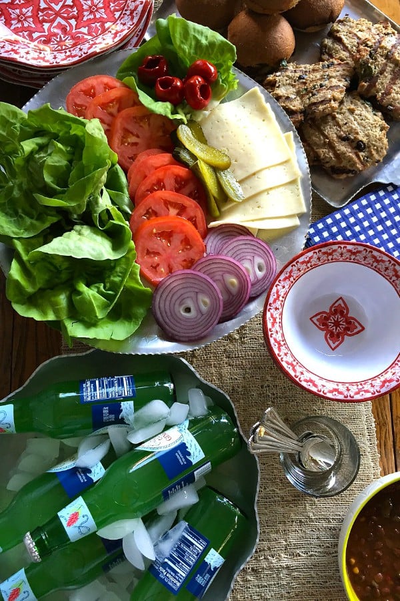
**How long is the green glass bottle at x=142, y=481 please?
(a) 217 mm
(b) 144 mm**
(a) 217 mm

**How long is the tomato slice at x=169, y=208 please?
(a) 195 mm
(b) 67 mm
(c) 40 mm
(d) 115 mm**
(b) 67 mm

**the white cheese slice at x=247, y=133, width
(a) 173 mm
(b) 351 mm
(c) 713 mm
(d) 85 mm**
(d) 85 mm

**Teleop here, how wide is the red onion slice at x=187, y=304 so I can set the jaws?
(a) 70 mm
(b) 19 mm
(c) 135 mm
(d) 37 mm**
(a) 70 mm

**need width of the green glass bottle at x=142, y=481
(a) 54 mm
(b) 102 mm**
(a) 54 mm

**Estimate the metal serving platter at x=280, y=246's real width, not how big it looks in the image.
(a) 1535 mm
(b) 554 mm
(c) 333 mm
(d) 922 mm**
(c) 333 mm

